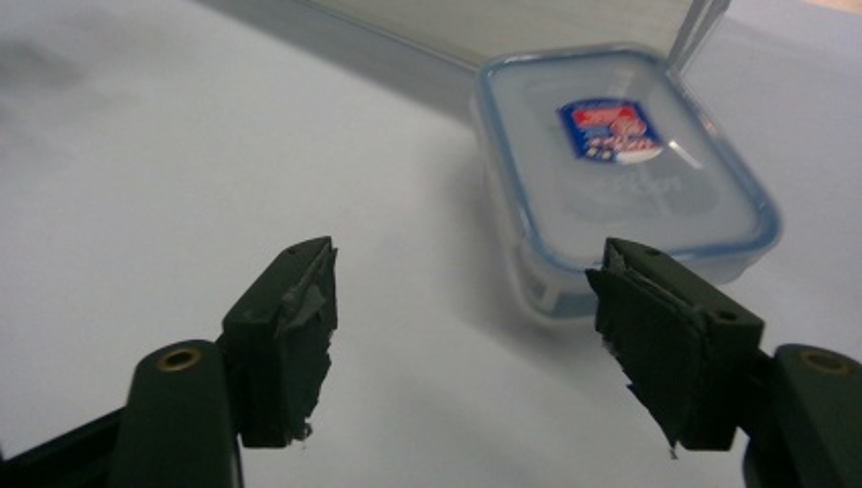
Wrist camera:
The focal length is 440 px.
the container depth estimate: 7 inches
